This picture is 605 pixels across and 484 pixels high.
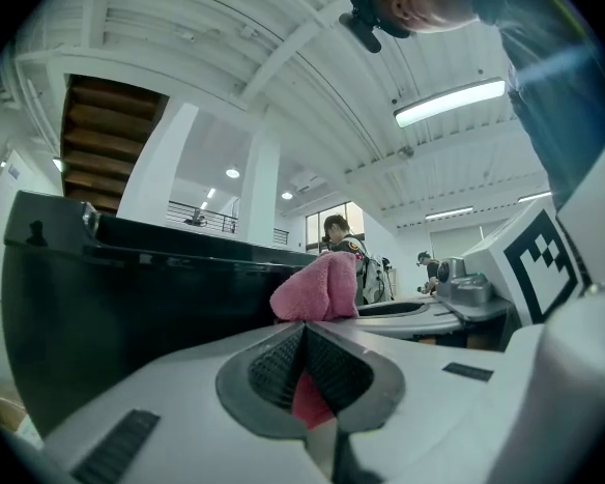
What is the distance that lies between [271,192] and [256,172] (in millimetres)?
204

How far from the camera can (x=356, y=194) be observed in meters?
2.842

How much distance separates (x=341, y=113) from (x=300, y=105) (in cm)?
46.2

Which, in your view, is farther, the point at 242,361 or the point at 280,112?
the point at 280,112

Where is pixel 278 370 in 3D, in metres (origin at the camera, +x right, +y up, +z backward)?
(-0.014, -0.074, -0.075)

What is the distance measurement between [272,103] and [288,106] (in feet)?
0.560

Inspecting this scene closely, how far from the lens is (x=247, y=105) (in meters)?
1.157

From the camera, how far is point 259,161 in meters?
1.212

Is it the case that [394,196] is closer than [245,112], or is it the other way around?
[245,112]

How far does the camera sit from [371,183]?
9.208 feet

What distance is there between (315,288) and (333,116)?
2.066 m

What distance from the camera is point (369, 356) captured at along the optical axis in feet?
0.198

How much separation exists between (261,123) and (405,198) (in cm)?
339.7

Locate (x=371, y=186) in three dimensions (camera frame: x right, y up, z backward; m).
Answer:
(1.366, 1.116, -2.881)

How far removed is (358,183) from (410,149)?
1335 mm

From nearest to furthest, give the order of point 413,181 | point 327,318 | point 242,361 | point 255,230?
point 242,361 → point 327,318 → point 255,230 → point 413,181

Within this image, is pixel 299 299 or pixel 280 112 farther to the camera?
pixel 280 112

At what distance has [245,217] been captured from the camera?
115.4cm

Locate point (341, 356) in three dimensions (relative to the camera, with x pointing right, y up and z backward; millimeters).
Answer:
(21, -60, -70)

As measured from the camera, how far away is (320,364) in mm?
84

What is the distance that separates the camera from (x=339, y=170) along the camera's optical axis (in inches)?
92.99

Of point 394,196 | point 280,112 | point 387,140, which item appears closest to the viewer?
point 280,112

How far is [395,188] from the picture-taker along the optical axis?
9.410 ft
